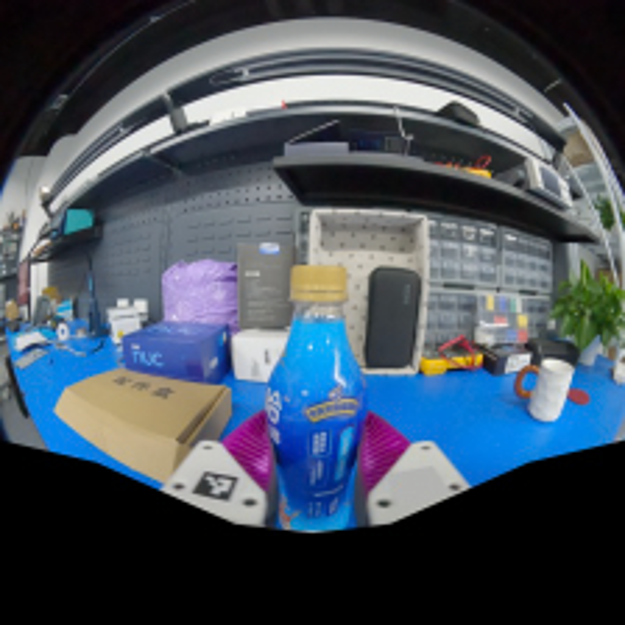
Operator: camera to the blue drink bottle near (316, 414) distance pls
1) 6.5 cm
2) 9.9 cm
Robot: 2) 9.9 cm
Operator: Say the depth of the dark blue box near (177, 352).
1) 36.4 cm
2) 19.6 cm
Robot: 1) 36.4 cm
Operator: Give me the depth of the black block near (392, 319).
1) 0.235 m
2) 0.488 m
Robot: 2) 0.488 m
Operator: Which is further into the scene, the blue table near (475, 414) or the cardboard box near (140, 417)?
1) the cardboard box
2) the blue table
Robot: 2) the blue table
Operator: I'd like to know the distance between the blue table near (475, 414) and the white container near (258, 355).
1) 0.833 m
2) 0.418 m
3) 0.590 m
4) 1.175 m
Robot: 2) 0.418 m
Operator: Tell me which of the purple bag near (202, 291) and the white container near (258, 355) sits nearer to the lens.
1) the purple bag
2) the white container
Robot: 2) the white container
